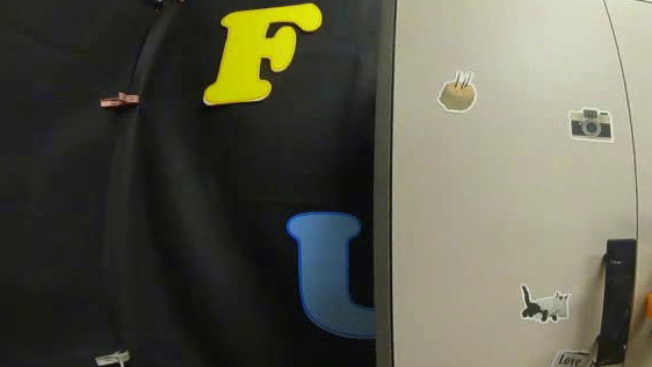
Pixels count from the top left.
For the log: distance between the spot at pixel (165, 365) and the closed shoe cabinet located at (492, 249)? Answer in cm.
~84.3 cm
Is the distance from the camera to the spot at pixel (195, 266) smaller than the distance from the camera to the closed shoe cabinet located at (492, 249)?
no
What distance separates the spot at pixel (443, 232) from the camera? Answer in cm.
I'd say 32.3 cm.
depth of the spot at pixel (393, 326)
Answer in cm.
Its depth is about 32.8 cm.
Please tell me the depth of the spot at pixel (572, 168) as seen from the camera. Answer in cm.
29.2 cm.
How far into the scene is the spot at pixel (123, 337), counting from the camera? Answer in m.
Maybe 0.742 m.
